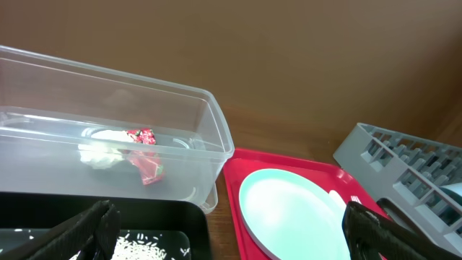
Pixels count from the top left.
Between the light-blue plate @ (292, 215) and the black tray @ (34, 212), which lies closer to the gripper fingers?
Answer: The black tray.
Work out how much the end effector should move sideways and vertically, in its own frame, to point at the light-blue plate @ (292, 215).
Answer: Right 9.4 cm, then down 20.2 cm.
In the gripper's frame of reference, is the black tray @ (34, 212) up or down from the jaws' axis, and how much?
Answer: Down 9.5 cm.
